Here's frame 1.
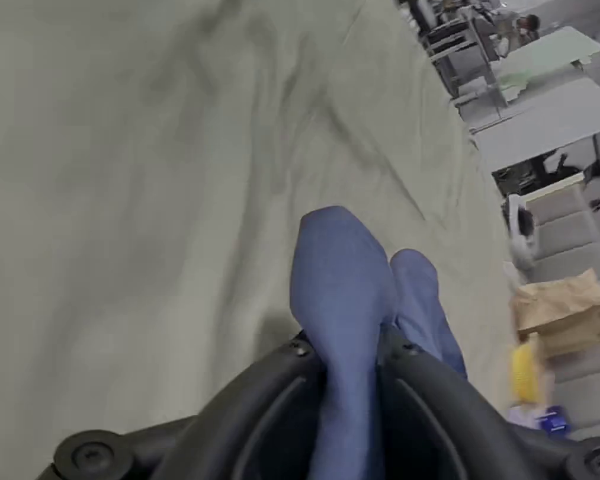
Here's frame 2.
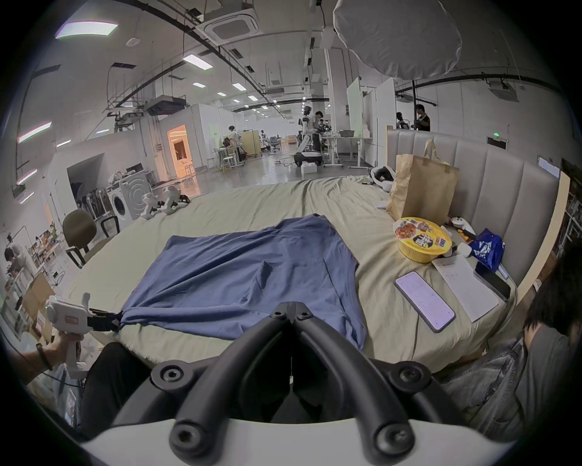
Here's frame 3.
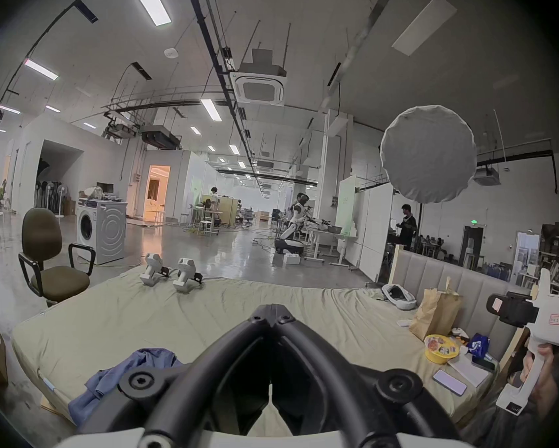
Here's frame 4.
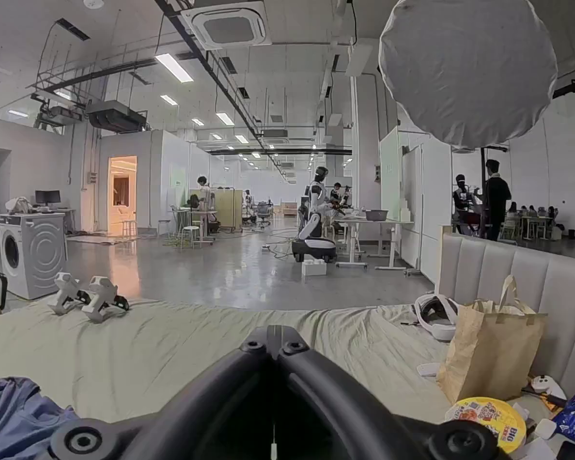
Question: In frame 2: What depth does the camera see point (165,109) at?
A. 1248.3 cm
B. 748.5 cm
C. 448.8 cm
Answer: C. 448.8 cm

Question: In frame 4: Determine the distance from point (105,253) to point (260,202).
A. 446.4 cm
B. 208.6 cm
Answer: A. 446.4 cm

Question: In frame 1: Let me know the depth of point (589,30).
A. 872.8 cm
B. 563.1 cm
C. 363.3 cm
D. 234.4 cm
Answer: C. 363.3 cm

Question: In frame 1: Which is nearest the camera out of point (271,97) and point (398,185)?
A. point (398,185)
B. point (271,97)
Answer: B. point (271,97)

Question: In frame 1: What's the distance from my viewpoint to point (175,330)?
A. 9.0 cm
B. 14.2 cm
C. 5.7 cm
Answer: B. 14.2 cm

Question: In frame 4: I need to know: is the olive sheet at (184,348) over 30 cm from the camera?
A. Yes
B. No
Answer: A. Yes

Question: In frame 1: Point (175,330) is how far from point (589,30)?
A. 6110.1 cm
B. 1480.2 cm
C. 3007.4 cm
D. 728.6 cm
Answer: D. 728.6 cm

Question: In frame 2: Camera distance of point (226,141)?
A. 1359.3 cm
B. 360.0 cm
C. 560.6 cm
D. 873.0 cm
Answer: C. 560.6 cm

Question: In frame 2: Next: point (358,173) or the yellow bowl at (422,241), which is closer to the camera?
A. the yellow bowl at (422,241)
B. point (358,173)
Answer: A. the yellow bowl at (422,241)

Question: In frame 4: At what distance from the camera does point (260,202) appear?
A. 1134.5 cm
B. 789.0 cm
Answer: B. 789.0 cm

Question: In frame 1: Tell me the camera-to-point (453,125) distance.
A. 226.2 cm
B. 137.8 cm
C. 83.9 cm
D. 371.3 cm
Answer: C. 83.9 cm

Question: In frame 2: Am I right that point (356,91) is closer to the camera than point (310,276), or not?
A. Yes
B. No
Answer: B. No

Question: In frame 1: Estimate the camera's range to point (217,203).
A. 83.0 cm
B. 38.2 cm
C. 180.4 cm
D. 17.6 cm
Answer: D. 17.6 cm

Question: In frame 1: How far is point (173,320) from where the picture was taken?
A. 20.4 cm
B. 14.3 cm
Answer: B. 14.3 cm

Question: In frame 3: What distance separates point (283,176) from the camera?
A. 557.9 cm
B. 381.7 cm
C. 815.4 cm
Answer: C. 815.4 cm

